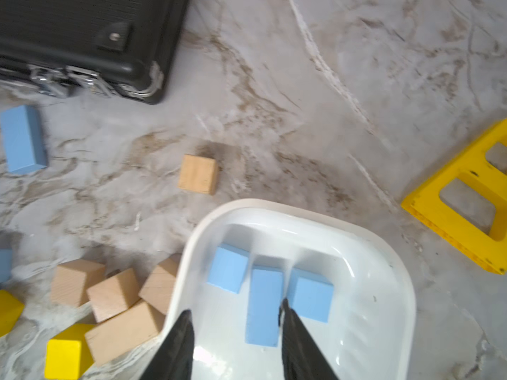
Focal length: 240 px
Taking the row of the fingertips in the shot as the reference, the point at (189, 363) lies below it.
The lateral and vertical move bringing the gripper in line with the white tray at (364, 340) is 10.2 centimetres right and 10.3 centimetres down.
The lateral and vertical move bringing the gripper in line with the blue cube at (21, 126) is 22.2 centimetres left and 3.3 centimetres up.
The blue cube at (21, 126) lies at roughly 23.9 centimetres from the camera.
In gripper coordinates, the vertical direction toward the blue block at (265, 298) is down.
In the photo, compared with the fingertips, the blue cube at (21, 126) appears higher.
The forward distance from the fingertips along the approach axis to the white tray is 6.0 centimetres.
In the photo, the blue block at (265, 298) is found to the right of the gripper.
